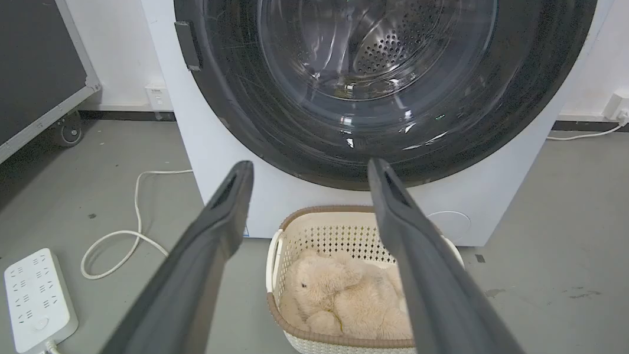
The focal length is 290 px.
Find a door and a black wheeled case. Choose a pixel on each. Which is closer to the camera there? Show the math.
Door: pixel (227, 94), depth: about 40.8 cm
Black wheeled case: pixel (2, 65), depth: about 71.9 cm
Comparison: 40.8 < 71.9
Closer: door
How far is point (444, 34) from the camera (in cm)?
41.4
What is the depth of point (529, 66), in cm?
35.3
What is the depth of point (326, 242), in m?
0.597
